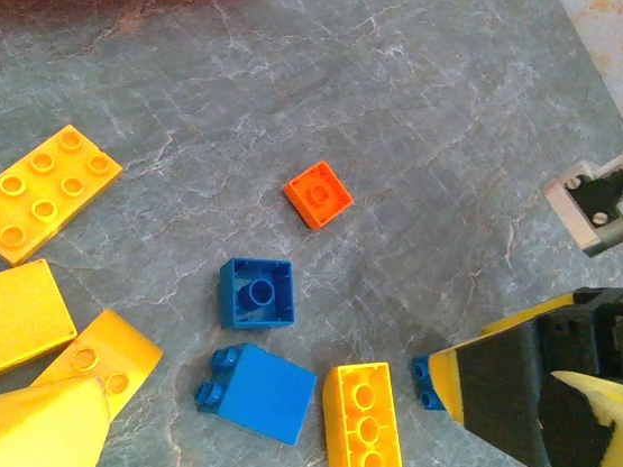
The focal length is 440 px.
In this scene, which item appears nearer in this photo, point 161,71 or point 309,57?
point 161,71

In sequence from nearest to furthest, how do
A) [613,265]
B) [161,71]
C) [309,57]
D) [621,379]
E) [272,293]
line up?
[621,379] → [272,293] → [161,71] → [309,57] → [613,265]

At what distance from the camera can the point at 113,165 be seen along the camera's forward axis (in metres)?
0.21

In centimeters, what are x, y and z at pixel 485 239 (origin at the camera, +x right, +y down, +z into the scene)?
(13.5, 0.5, 34.1)

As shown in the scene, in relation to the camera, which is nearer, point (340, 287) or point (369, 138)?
point (340, 287)

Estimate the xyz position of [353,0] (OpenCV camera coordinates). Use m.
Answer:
(0.034, -0.189, 0.356)

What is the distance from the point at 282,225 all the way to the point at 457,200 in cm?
15.5

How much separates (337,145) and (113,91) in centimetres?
13.9

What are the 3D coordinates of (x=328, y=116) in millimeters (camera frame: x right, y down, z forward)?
(12, -80, 302)

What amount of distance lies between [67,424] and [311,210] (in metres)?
0.18

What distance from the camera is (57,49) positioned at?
0.23 metres

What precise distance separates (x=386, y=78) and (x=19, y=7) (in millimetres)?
241

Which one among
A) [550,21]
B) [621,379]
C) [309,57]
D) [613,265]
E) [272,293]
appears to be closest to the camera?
[621,379]

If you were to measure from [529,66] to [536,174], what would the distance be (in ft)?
0.45

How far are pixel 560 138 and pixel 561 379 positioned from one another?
1.432ft

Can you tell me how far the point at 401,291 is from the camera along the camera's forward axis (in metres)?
0.28

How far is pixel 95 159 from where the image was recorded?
0.678ft

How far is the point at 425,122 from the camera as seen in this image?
1.152 ft

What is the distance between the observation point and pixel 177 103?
250 millimetres

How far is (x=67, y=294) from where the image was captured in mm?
194

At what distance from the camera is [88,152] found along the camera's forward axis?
0.21m

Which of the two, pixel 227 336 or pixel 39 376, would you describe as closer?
pixel 39 376

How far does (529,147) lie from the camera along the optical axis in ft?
1.36
